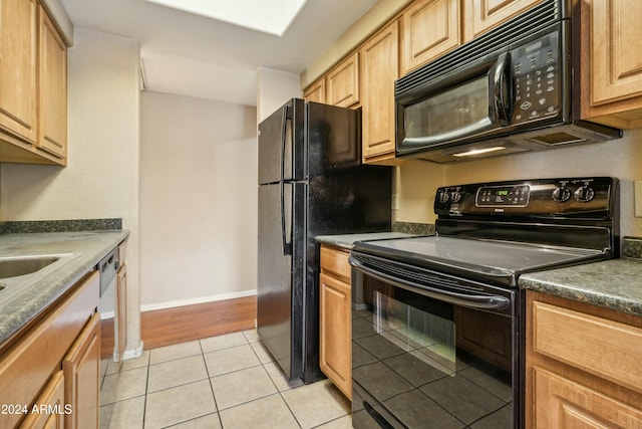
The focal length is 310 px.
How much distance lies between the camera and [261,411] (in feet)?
5.45

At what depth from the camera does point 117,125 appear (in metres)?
2.26

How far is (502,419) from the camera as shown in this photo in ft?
2.79

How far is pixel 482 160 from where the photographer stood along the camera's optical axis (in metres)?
1.65

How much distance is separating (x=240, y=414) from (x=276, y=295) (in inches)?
27.3

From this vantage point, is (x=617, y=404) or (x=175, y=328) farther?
(x=175, y=328)

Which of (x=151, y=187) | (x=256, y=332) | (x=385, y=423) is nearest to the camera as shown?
(x=385, y=423)

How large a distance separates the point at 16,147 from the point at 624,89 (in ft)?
8.10

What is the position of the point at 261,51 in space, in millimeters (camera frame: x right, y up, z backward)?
(-471, 1284, -2457)

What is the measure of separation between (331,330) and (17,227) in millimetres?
2154

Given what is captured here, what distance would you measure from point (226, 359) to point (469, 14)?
247 cm

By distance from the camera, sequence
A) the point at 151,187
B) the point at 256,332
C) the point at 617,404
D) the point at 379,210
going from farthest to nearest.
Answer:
the point at 151,187
the point at 256,332
the point at 379,210
the point at 617,404

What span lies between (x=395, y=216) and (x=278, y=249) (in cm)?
84

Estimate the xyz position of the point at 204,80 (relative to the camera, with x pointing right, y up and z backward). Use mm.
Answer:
(-1135, 1296, -3021)

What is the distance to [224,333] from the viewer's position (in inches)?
106

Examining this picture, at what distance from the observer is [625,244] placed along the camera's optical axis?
3.67 ft

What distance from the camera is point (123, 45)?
89.0 inches

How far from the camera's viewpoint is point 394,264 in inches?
47.6

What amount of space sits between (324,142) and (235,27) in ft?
3.41

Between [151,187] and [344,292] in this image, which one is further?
[151,187]

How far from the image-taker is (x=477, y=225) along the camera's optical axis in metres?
1.56

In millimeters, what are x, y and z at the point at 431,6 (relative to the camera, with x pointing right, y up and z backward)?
(540, 1012, -1516)
